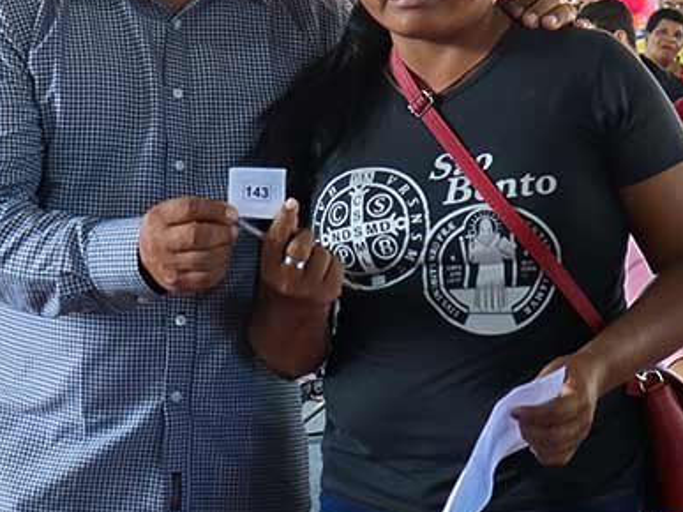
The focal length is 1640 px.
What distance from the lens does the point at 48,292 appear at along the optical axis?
1607 millimetres

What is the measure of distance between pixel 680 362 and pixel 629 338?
1223 mm

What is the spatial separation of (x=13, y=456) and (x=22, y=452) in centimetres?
1

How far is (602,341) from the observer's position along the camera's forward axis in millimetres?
1640

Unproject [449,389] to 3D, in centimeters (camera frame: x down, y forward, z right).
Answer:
(13, 167, 11)

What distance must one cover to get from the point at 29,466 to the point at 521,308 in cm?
55

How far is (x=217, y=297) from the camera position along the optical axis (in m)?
1.73

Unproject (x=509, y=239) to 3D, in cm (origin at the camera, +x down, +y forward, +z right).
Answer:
(-2, 162, 16)

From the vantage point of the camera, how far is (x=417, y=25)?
63.0 inches

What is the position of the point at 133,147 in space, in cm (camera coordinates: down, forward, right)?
(-11, 168, -21)

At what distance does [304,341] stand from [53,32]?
0.41 metres

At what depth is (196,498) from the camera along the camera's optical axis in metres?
1.77

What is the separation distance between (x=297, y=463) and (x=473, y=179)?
43cm

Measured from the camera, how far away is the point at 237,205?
158 cm

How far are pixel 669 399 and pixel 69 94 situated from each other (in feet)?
2.32

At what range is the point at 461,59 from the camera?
1638mm

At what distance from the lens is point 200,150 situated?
169 centimetres

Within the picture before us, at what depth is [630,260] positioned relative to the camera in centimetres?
206
